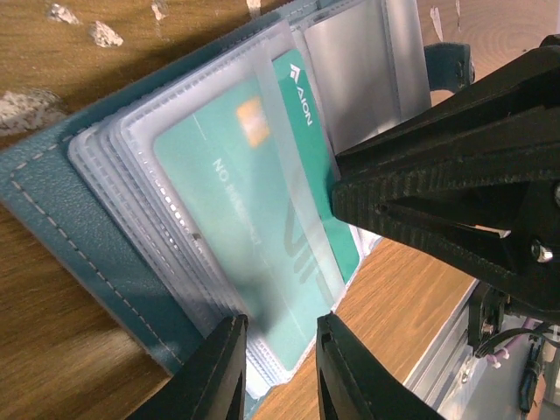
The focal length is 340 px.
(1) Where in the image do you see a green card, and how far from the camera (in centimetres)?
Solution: (219, 192), 8.1 cm
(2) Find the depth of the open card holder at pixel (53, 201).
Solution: roughly 6.3 cm
